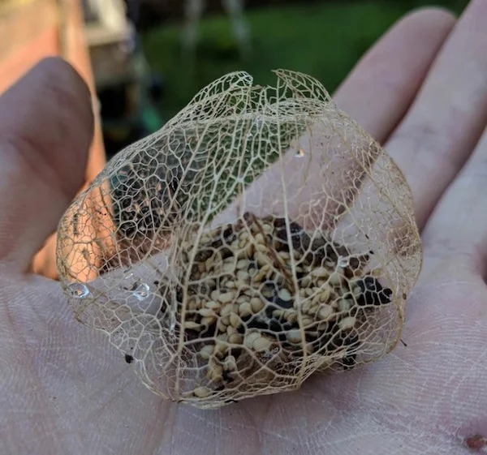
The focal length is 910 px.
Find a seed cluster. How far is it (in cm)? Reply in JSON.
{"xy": [269, 303], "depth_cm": 10.2}
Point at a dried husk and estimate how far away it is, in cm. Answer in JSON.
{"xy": [245, 243], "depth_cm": 10.7}
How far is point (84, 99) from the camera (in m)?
0.143
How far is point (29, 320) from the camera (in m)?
0.116
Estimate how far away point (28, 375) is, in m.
0.110
